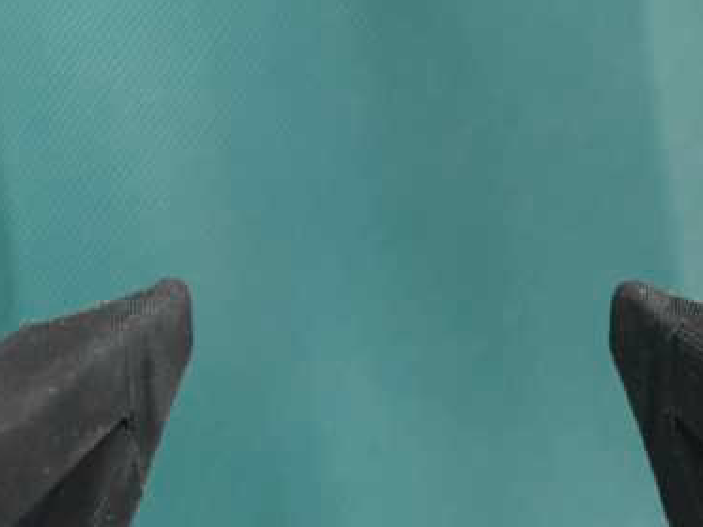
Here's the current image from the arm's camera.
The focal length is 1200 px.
the surface at 647,82 ↔ the surface at 114,97 distance	103mm
the surface at 446,89 ↔ the surface at 605,25 distance	33mm
the surface at 137,526 ↔ the surface at 89,257 distance	52mm
distance from camera to the surface at 137,526	227mm
distance camera to the surface at 123,514	141mm
the surface at 647,82 camera distance	231mm
